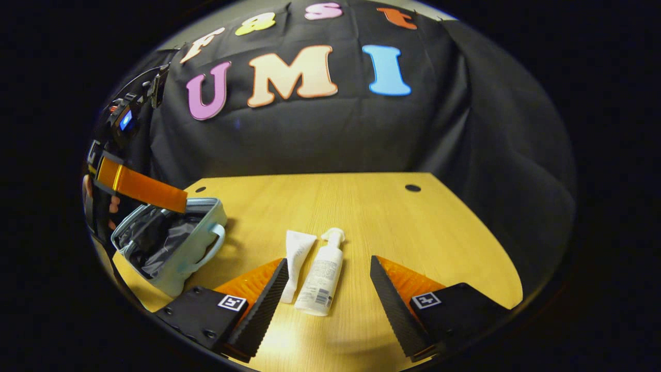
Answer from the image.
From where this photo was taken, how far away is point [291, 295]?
182 mm
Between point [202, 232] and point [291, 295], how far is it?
219 mm
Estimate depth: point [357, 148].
646 mm
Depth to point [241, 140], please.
627 mm
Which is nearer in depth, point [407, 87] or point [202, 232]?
point [202, 232]
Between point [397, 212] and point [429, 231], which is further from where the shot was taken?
point [397, 212]
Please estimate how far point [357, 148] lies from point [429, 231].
466 mm
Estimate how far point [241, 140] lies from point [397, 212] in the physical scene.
686 mm
